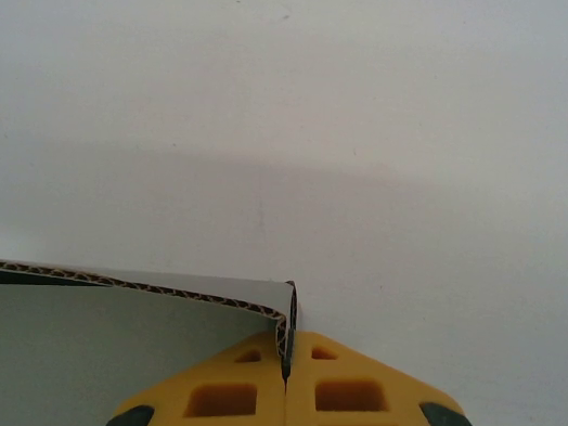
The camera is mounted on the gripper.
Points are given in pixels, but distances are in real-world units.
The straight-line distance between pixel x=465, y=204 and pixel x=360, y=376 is 177 millimeters.
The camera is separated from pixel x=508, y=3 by 279 millimeters.
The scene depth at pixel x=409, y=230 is 222 millimeters.
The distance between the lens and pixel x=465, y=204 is 226 millimeters.
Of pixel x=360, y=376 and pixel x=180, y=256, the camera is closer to pixel x=360, y=376.
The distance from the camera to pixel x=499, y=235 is 219 millimeters.
